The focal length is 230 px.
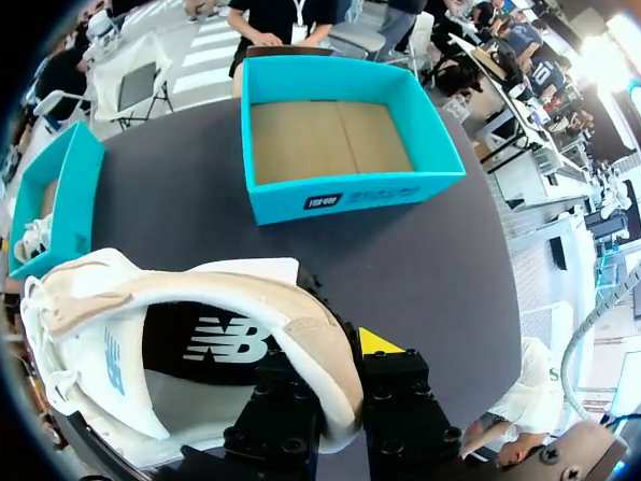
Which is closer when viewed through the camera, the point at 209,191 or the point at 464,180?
the point at 209,191

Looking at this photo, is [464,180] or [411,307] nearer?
[411,307]

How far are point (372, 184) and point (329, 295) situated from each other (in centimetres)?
20.1

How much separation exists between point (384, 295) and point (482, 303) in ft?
0.976

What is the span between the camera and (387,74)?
0.407 m

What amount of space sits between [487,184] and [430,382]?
0.596 m

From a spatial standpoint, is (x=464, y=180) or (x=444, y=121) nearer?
(x=464, y=180)

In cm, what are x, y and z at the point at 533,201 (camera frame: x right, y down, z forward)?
(194.1, -38.3, 136.5)

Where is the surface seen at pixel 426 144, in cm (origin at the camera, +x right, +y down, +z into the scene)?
(22.6, -21.2, 42.4)

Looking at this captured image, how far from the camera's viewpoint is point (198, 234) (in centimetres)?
36.5

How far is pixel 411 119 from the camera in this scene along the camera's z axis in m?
0.446

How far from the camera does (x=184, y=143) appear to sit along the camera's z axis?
393 millimetres

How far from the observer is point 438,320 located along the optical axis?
41.8cm

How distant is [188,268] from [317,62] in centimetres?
46.2

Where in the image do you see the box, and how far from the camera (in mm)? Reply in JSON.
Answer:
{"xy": [350, 192], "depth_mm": 329}

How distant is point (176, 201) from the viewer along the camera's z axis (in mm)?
367

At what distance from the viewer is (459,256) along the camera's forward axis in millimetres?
465

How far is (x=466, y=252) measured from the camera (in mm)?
472

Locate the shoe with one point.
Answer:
[134, 305]
